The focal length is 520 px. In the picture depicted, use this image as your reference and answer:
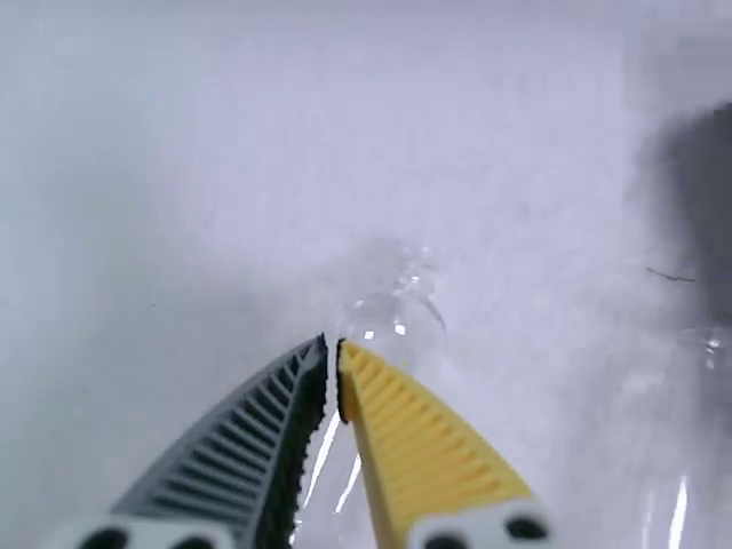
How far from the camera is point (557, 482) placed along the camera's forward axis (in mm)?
171

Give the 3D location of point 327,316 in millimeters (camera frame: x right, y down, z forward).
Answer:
(-15, 16, 197)

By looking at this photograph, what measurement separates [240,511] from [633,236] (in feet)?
0.551

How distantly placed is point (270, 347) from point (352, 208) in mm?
64

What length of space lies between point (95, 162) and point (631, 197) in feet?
0.742

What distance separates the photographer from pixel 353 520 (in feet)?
0.580

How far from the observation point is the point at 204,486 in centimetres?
8.4

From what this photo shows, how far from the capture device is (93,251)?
0.724 ft

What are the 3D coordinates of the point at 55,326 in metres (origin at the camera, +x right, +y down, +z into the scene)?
(-0.129, 0.021, 0.213)

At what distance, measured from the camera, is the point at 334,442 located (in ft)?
0.605

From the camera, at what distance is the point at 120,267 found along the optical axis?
0.217 metres

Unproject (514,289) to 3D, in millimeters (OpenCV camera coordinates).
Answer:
(54, 5, 190)

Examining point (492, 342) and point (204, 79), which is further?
point (204, 79)

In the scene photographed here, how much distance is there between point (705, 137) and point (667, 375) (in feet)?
0.305

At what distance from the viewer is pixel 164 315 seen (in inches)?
8.17

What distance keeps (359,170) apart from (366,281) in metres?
0.048

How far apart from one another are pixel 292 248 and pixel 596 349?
119 mm

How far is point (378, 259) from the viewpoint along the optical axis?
201 mm

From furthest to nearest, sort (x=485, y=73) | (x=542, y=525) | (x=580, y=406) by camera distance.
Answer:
(x=485, y=73) > (x=580, y=406) > (x=542, y=525)

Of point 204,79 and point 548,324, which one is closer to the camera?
point 548,324

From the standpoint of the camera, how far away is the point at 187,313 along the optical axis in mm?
206

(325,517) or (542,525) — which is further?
(325,517)

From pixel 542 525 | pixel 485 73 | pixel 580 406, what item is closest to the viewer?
pixel 542 525
